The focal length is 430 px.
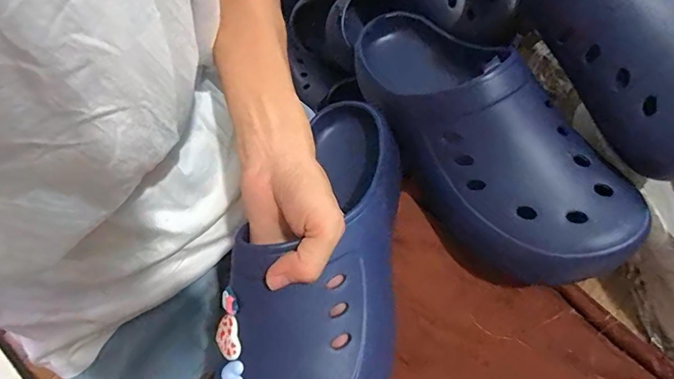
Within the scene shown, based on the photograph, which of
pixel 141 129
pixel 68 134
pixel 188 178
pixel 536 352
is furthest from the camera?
pixel 188 178

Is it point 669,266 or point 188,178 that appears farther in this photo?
point 188,178

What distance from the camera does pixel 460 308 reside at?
1.151 ft

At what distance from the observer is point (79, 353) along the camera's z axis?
1.412ft

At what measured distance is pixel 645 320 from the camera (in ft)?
1.14

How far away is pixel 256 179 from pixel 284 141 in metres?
0.03

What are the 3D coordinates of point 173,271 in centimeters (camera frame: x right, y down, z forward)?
(-16.0, 8.1, 43.2)

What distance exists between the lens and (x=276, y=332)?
0.906 ft

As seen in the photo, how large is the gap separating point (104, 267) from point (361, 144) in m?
0.25

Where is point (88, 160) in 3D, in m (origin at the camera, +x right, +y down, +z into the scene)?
(-0.157, -0.018, 0.283)

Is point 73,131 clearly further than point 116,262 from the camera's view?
No

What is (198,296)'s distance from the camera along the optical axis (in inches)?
17.89

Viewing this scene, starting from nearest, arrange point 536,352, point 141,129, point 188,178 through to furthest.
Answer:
point 141,129
point 536,352
point 188,178

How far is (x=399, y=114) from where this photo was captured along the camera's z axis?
35.7 cm

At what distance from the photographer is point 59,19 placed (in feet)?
0.69

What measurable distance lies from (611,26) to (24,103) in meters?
0.34

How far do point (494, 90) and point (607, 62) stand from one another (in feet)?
0.23

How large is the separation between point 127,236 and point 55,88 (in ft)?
0.60

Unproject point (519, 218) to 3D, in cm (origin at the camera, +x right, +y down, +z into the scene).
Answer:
(12.9, 2.1, 29.9)

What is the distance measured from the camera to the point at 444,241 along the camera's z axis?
0.36 m

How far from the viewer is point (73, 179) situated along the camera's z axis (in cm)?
28.9

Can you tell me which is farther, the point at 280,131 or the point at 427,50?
the point at 427,50

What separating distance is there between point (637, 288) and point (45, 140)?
447 millimetres
